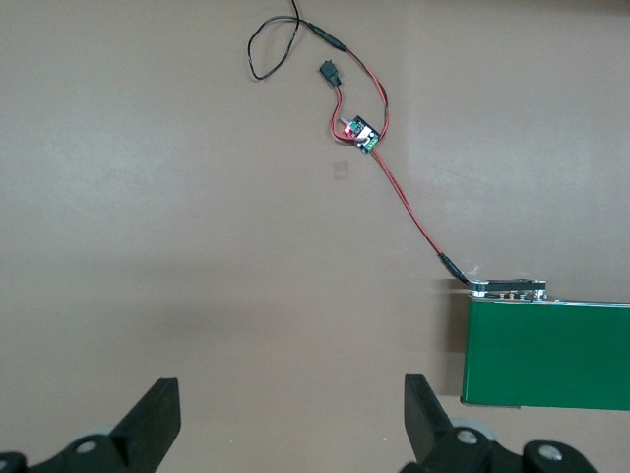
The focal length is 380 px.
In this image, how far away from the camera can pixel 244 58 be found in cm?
57.2

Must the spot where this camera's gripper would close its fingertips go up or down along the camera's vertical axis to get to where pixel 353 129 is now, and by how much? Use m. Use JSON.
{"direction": "up", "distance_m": 0.228}

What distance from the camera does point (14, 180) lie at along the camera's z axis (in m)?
0.590

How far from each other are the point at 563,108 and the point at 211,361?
671 millimetres

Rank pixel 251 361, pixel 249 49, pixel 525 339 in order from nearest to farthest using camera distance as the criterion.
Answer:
pixel 525 339, pixel 249 49, pixel 251 361

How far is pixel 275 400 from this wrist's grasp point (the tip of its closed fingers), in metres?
0.496

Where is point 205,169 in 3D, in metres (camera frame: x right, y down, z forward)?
(-0.174, -0.109, 0.587)

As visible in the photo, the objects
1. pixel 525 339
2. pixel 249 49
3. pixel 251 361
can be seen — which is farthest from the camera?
pixel 251 361

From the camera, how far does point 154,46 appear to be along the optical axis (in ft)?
1.877

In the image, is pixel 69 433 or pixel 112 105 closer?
pixel 112 105

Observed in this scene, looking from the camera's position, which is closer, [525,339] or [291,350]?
[525,339]

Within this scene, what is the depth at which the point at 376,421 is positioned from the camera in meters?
0.616

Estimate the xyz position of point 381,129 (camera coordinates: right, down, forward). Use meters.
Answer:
(0.096, -0.168, 0.578)

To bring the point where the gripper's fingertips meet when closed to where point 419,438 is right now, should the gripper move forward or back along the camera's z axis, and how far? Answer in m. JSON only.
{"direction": "back", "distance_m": 0.036}

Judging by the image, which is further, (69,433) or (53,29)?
(69,433)

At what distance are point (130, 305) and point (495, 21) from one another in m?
0.711

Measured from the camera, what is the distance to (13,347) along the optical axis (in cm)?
61.2

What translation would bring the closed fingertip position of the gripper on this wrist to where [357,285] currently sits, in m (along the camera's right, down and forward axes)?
(0.072, 0.007, 0.434)

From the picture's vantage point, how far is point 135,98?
0.579m

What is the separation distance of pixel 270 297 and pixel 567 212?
479 millimetres

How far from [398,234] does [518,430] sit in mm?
377

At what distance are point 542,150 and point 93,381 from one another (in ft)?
2.623

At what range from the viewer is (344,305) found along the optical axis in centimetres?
60.2

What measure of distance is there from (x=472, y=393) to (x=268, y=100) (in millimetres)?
524

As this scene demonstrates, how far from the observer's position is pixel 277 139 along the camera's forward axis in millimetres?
581

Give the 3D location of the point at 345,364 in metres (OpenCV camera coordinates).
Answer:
(0.043, 0.197, 0.609)

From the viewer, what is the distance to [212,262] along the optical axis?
59.8 cm
